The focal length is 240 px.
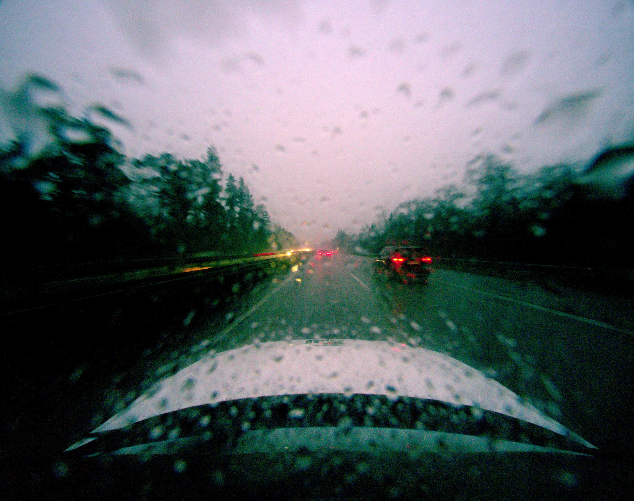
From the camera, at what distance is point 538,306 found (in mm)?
6179

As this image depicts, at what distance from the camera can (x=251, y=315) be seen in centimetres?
584

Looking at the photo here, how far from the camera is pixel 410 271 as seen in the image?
920 centimetres

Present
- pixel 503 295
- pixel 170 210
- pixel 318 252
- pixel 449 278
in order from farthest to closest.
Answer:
pixel 170 210 → pixel 318 252 → pixel 449 278 → pixel 503 295

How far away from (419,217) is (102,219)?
151 ft

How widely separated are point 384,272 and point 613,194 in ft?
74.6

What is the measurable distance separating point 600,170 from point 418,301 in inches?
730

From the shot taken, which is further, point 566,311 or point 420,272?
point 420,272

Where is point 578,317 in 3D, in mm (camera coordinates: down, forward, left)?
(1440, 5026, -5440)

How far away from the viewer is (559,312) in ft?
18.3

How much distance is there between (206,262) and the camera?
7.81 meters

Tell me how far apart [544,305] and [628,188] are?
19.7 m

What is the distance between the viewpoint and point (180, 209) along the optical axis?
45.5 meters

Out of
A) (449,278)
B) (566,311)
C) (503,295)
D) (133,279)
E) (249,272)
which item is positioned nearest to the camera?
(133,279)

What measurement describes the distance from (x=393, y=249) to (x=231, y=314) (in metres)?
6.44

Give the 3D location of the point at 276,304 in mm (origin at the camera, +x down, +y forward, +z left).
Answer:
(1537, 6653, 1262)

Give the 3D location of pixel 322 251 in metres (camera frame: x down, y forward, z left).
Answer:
(0.31, 29.79, -0.17)

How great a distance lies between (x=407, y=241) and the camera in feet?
30.4

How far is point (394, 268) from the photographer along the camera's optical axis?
943 cm

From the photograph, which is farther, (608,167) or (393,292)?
(608,167)

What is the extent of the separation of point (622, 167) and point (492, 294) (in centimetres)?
1755

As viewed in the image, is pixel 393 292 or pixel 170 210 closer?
pixel 393 292

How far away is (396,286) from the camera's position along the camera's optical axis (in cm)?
940
